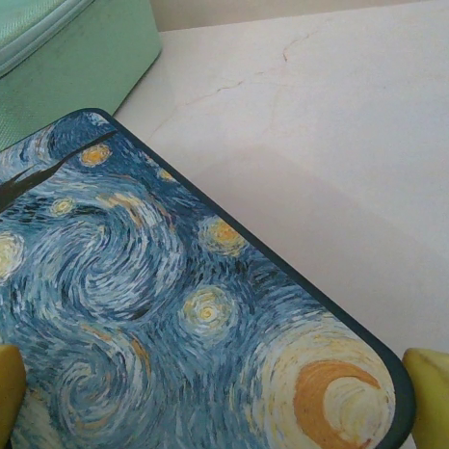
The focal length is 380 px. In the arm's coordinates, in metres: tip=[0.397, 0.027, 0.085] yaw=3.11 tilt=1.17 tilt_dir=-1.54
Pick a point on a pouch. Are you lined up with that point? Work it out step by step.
Pouch: pixel (14, 77)
Spot straight below the gripper: (210, 366)
Error right in the picture ≈ -0.111 m
Error up in the picture ≈ 0.166 m
Picture right, in the arm's axes = (cos(yaw), sin(yaw)) = (cos(3.11), sin(3.11)) = (-1.000, 0.032)
Picture up, in the arm's axes = (-sin(yaw), cos(yaw)) = (-0.032, -1.000)
Move = error right · picture right + error up · picture up = -0.111 · (-1.000, 0.032) + 0.166 · (-0.032, -1.000) = (0.106, -0.170) m
Goal = tip + move = (0.397, 0.027) + (0.106, -0.170) = (0.503, -0.143) m
Length of the move = √(0.106² + (-0.170)²) = 0.200 m
Lined up (within 0.02 m)? 0.200 ≥ 0.02, so no
